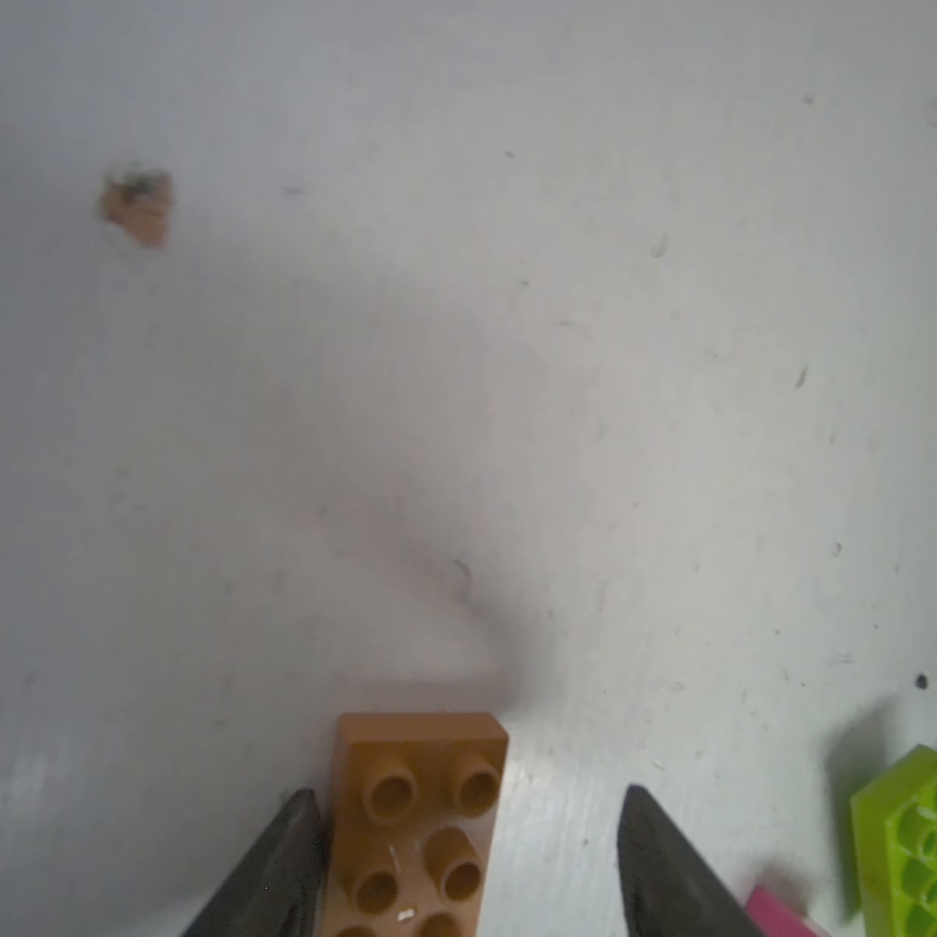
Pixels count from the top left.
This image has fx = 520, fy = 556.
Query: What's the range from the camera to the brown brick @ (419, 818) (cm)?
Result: 9.1cm
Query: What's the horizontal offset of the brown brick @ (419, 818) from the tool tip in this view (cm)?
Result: left by 0.3cm
